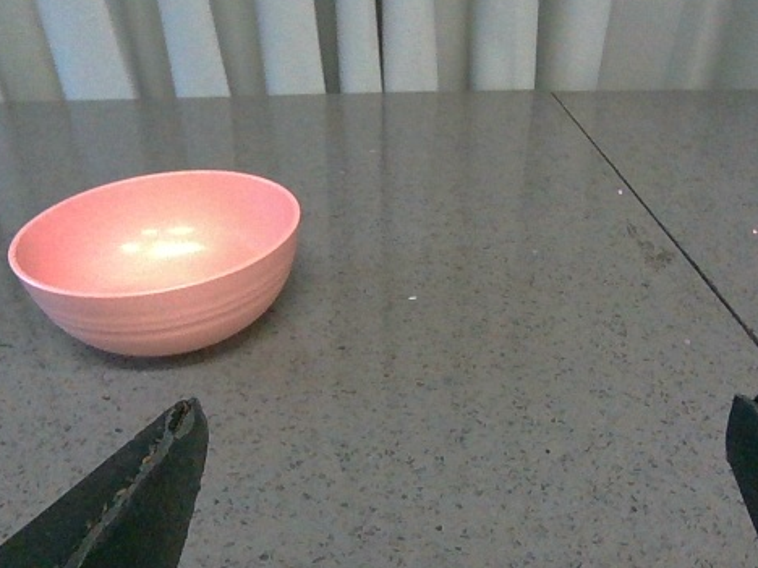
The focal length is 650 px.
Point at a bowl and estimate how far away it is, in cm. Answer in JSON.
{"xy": [156, 262], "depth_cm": 36.8}
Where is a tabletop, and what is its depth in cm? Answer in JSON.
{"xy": [671, 237], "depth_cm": 41.9}
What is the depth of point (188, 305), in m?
0.269
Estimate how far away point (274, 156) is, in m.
0.553
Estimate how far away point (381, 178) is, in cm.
50.3
